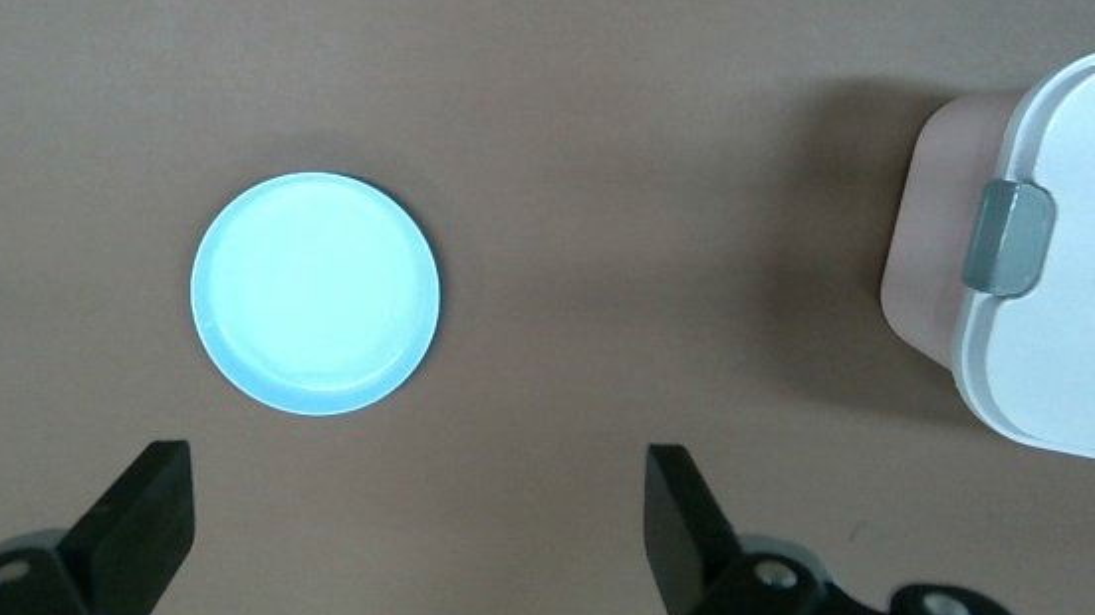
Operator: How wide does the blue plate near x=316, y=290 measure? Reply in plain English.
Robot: roughly 7.4 in
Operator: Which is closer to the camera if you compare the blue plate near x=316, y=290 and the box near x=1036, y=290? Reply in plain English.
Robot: the box
